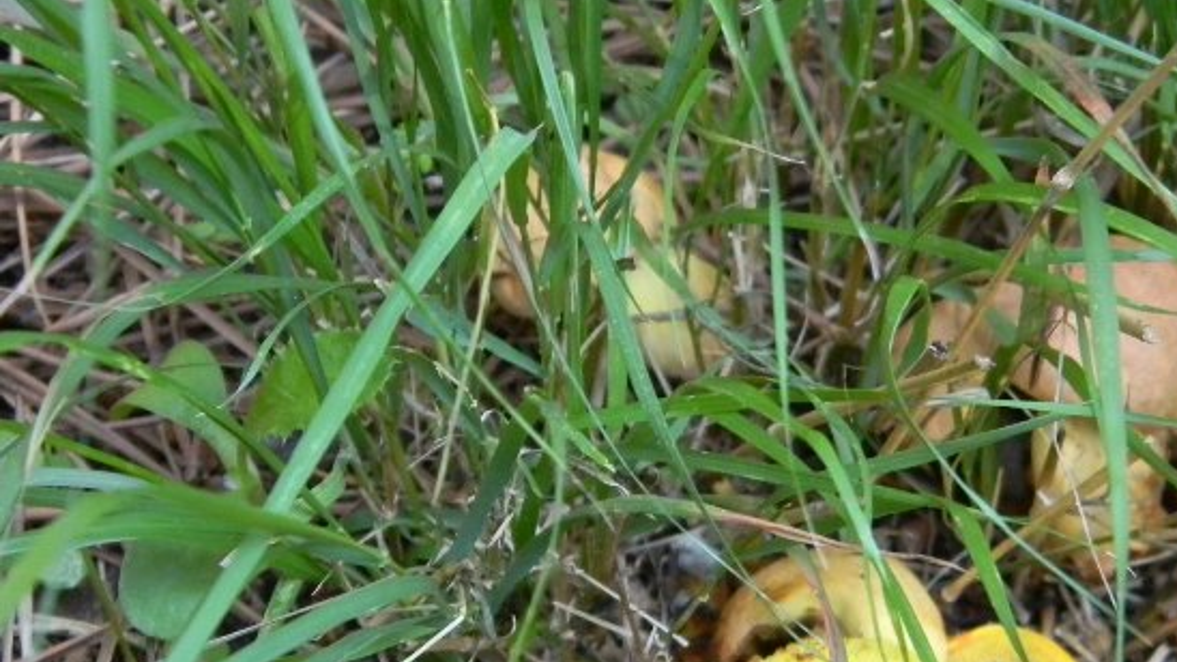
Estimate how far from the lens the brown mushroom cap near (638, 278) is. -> 52.1 centimeters
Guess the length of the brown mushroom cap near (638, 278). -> 5.7 centimeters
